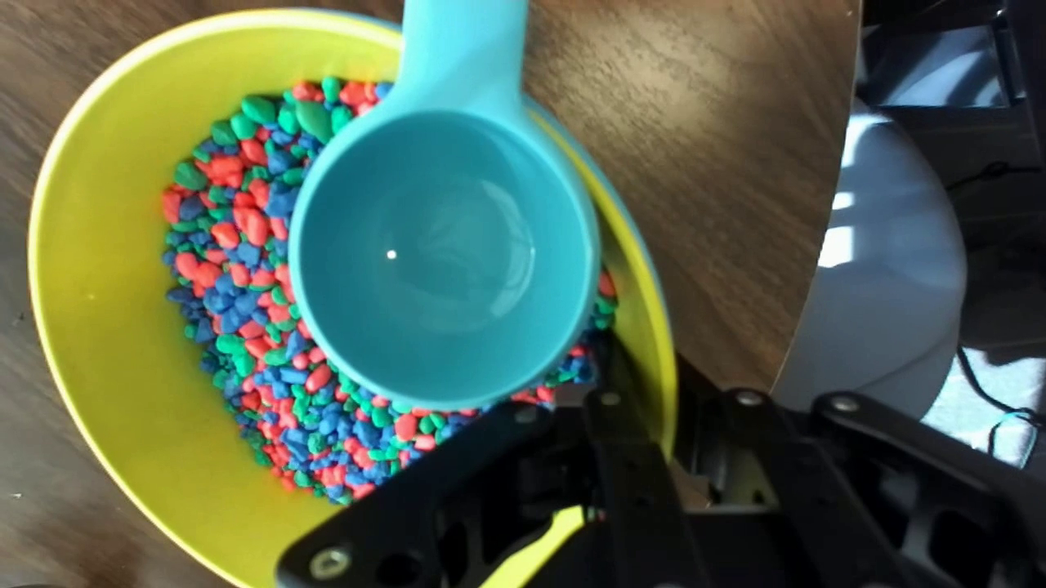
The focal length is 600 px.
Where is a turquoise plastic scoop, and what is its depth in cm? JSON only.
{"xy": [444, 235], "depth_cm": 15.6}
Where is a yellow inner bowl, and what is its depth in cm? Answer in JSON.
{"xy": [143, 401], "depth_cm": 18.8}
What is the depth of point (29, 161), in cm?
20.5
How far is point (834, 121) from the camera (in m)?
0.23
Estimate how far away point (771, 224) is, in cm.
24.4
